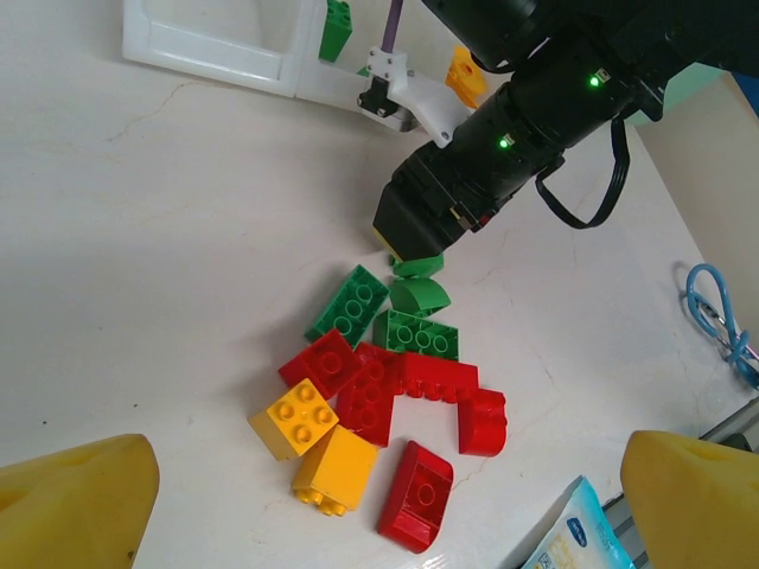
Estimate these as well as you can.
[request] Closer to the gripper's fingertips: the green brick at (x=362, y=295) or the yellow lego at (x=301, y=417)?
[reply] The yellow lego
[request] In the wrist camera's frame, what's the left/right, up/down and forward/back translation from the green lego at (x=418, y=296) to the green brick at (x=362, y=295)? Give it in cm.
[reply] 4.1 centimeters left, then 0.1 centimeters up, then 0.9 centimeters back
